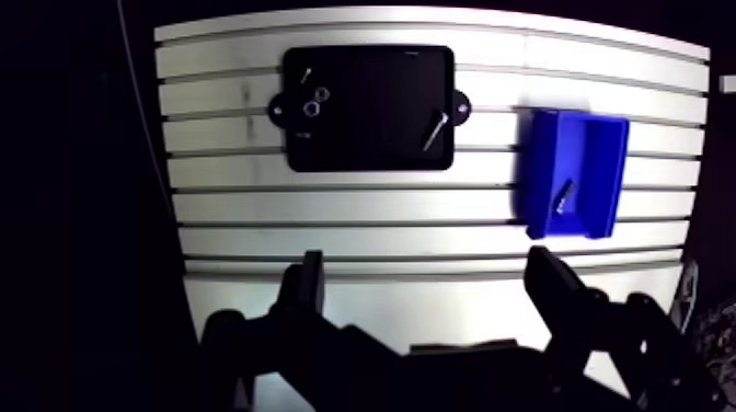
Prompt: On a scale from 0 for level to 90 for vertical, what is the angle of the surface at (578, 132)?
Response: ~2°

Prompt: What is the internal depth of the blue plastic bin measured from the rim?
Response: ~71 mm

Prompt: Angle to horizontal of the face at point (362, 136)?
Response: ~2°

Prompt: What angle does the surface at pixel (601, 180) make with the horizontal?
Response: ~87°

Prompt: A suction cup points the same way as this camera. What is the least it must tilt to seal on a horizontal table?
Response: ~19°

